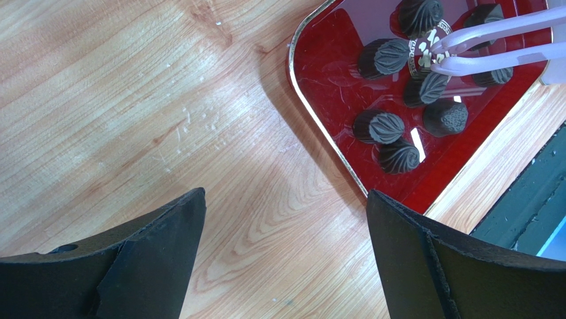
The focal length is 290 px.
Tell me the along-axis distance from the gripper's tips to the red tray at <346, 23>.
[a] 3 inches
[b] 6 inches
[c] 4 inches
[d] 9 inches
c
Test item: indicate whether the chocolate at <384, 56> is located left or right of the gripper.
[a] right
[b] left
a
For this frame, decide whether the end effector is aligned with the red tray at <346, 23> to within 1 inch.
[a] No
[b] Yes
a
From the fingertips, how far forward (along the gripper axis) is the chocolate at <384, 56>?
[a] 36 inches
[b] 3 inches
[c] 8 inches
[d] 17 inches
b
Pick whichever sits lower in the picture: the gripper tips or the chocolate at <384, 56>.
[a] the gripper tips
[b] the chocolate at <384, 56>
a
